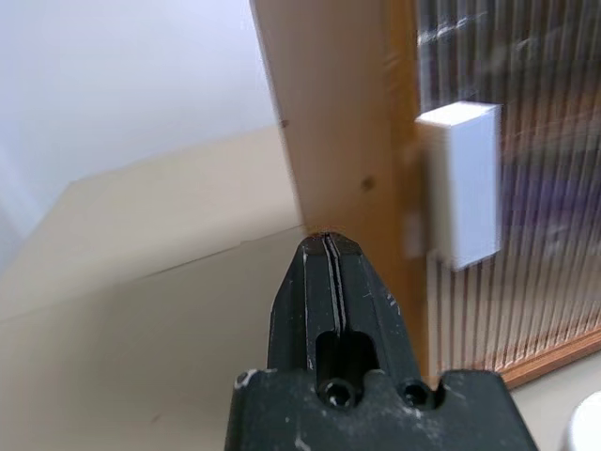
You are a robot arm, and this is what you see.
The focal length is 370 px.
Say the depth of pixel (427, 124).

119 millimetres, roughly.

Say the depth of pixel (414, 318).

171 millimetres, roughly.

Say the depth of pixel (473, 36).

119 millimetres, roughly.

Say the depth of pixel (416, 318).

170 millimetres, roughly.

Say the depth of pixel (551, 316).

192 millimetres, roughly.

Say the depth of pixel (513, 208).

154 millimetres, roughly.

